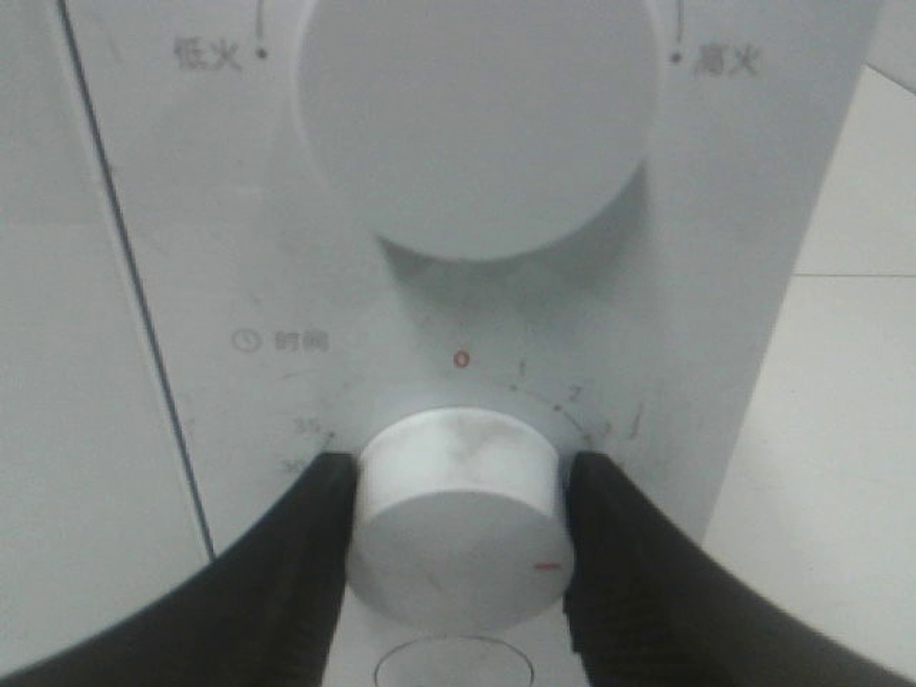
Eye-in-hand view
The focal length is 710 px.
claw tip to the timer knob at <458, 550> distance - 13 mm
